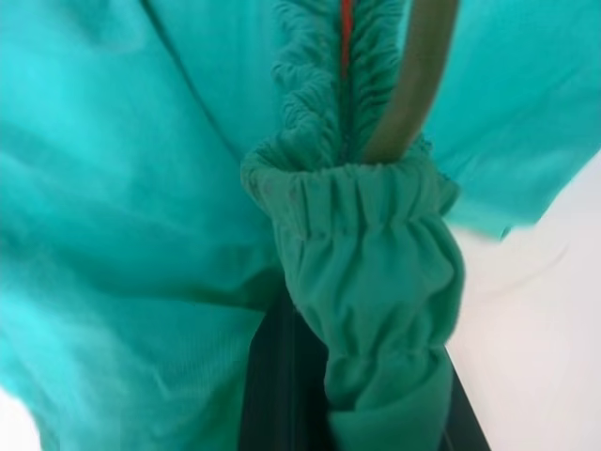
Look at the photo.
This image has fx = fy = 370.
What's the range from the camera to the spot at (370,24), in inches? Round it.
approx. 3 in

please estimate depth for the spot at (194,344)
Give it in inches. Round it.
approx. 3 in

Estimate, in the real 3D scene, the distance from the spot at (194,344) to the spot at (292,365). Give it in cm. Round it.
approx. 3 cm

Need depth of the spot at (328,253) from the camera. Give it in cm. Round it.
approx. 6 cm

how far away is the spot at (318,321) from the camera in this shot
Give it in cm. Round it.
approx. 6 cm

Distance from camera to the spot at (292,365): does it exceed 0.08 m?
no

